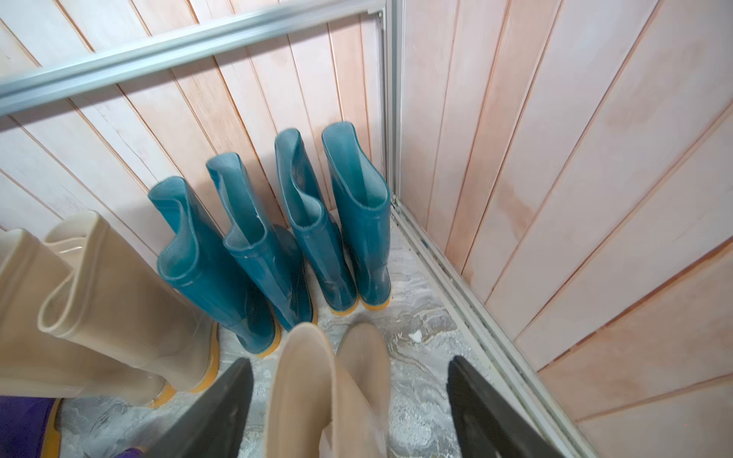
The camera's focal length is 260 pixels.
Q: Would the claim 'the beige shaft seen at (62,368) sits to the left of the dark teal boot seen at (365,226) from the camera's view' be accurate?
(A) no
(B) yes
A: B
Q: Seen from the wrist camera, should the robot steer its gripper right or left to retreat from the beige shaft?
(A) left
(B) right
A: B
